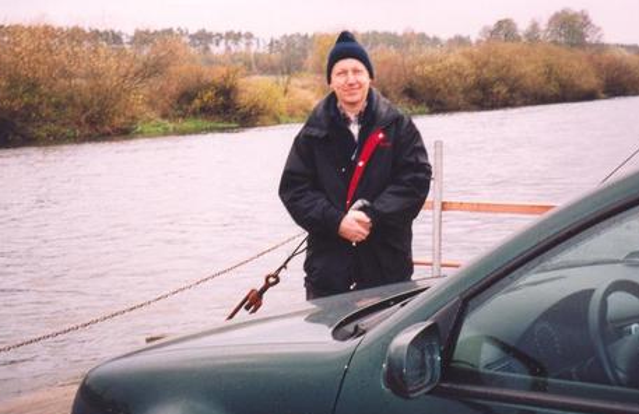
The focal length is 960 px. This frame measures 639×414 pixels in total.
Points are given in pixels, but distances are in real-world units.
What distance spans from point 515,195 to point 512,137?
55.4 ft

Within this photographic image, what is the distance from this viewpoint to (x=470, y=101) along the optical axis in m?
62.0

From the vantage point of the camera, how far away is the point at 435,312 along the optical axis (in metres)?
2.21

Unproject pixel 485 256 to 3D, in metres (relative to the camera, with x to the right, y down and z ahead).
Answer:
(0.38, 0.11, 2.19)

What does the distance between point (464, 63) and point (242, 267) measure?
4517 centimetres

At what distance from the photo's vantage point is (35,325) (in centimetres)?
1386

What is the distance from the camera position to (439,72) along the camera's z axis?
59.4m

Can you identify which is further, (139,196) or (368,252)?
(139,196)

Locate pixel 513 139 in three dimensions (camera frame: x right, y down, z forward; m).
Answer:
(7.56, -2.64, 37.17)

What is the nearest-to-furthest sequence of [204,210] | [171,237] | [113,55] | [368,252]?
[368,252]
[171,237]
[204,210]
[113,55]

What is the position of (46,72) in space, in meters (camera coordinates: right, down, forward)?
(-15.13, -7.49, 53.06)

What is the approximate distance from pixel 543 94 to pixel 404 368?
61407 mm

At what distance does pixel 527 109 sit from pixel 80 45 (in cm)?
2694

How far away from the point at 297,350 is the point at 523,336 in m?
0.64

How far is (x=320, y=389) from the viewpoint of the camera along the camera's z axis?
2349mm

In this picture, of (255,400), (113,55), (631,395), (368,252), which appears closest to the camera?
(631,395)

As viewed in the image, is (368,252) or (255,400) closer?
(255,400)

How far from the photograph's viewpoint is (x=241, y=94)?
60019 mm

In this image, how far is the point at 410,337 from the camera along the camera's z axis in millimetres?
2123

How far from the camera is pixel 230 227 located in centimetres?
2290

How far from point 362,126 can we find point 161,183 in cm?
2822

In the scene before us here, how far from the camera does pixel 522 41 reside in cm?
6366

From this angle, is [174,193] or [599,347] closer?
[599,347]
